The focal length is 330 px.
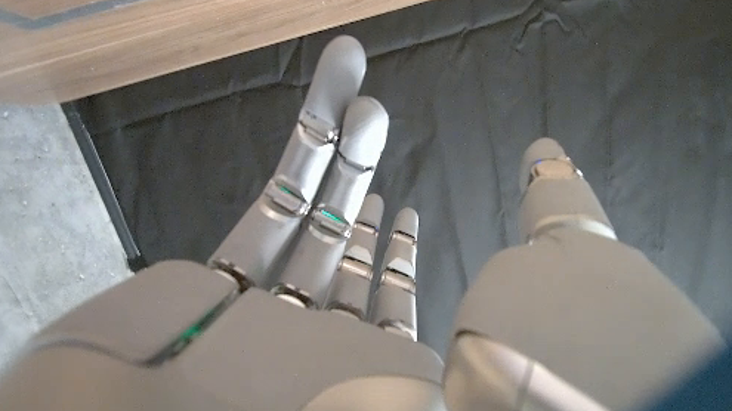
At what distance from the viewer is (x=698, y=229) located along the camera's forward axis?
0.553 metres

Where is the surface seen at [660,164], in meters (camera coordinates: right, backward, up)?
(0.488, -0.540, 0.061)

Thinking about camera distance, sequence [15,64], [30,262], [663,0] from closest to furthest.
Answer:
1. [15,64]
2. [30,262]
3. [663,0]

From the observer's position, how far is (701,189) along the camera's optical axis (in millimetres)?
544

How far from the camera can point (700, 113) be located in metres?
0.526

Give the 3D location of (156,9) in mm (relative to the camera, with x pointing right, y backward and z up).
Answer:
(-192, -322, 164)

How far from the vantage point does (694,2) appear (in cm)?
51.3

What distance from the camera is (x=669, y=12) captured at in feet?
1.692

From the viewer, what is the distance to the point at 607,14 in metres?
0.510

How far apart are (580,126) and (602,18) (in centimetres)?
14.5

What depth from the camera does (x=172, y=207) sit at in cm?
59.6

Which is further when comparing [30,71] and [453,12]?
[453,12]

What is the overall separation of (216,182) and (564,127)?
1.925ft

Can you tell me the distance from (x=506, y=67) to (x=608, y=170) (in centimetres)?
23.5

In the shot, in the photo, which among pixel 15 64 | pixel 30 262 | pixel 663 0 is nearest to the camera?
pixel 15 64

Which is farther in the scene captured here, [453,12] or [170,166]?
[170,166]

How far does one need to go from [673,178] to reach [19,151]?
1006 mm

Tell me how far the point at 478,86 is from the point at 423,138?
11.2cm

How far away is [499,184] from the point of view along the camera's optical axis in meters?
0.555

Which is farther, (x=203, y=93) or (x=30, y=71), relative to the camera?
(x=203, y=93)

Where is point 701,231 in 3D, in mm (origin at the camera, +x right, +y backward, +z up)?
(581, -553, -42)

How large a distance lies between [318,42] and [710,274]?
769 millimetres

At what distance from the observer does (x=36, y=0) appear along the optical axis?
10.29 inches
